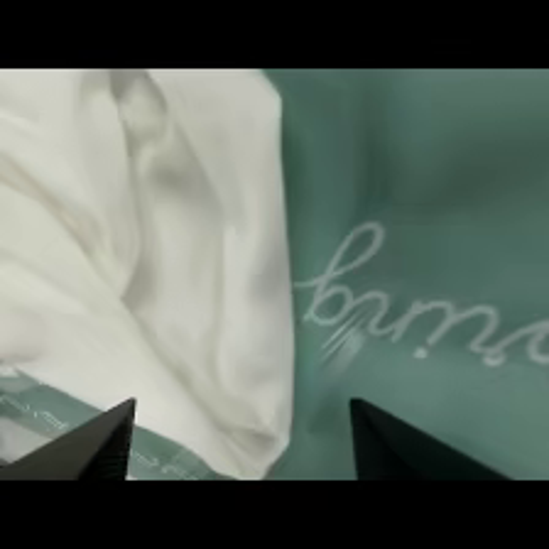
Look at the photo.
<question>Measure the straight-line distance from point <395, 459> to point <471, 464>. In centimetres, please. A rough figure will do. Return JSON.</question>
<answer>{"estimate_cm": 2}</answer>
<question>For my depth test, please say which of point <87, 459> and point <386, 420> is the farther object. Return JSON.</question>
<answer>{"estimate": "point <386, 420>"}</answer>
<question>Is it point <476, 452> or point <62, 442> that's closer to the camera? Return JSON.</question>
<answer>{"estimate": "point <62, 442>"}</answer>
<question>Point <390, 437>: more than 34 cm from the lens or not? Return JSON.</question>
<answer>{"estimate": false}</answer>
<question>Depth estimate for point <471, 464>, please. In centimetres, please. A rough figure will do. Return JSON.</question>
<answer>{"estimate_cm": 14}</answer>
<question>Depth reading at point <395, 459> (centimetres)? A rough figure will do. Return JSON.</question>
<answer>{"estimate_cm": 15}</answer>
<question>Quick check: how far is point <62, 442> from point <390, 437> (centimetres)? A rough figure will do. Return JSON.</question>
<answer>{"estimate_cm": 9}</answer>
